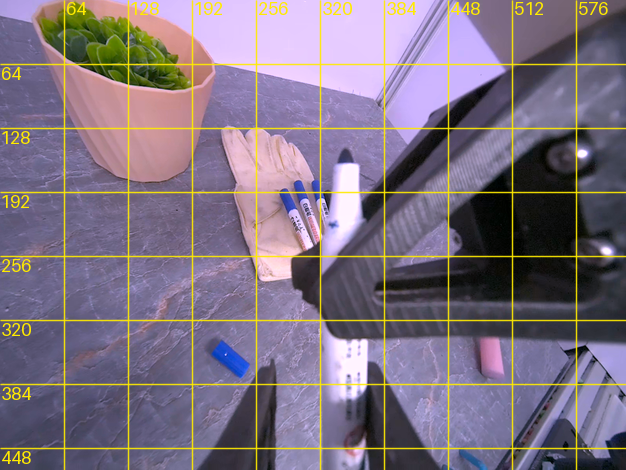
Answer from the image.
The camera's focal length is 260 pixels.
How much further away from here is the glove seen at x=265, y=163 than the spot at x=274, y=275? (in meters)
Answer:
0.093 metres
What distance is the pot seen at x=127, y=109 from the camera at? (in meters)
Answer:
0.219 metres
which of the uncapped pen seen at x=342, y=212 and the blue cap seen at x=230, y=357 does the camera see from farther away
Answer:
The blue cap
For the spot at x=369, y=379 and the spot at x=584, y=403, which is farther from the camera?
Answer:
The spot at x=584, y=403
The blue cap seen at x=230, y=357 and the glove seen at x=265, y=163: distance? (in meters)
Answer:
0.258 metres
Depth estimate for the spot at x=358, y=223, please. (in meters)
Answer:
0.072 metres
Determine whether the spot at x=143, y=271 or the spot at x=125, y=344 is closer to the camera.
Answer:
The spot at x=125, y=344
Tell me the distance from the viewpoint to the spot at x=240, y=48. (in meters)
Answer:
0.515 metres
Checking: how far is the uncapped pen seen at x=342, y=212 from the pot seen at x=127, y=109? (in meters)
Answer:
0.239 metres
